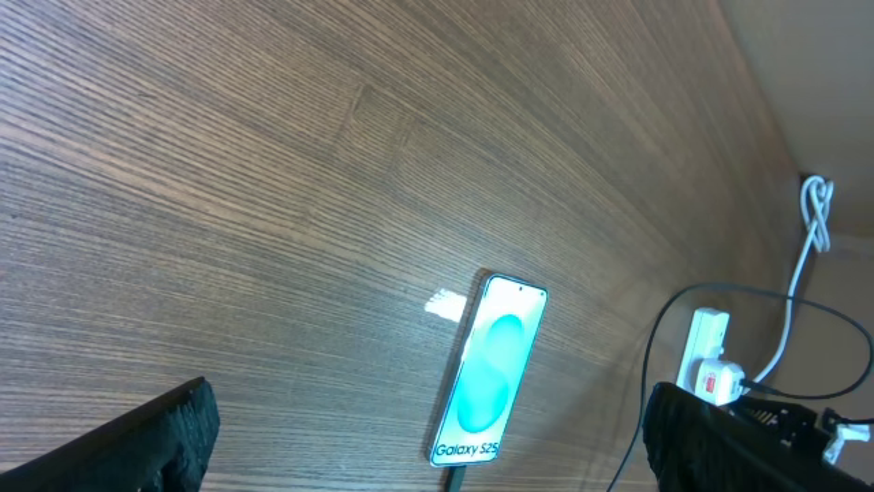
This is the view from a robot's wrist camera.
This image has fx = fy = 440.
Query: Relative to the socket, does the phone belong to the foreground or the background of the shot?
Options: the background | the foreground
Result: the foreground
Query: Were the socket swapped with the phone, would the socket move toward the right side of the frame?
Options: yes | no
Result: no
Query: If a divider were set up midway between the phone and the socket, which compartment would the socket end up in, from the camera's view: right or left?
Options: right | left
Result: right
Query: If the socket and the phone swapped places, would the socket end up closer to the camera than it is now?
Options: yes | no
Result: yes
